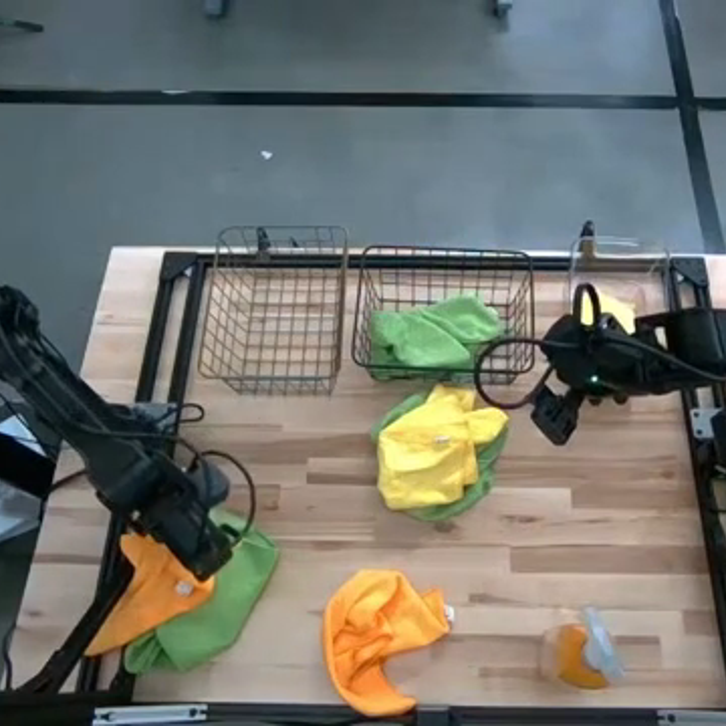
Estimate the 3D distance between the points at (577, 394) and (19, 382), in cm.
62.5
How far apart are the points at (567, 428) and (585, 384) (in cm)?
5.7
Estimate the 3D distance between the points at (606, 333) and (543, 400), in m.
0.144
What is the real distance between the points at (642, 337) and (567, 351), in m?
0.077
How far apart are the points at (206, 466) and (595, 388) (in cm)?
53.1
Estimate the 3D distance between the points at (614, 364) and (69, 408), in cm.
58.0
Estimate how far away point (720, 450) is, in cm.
91.4
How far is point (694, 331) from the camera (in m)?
0.638
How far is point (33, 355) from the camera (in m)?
0.685
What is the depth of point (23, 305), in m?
0.716
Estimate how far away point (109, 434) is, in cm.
70.5
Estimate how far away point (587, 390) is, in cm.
76.3
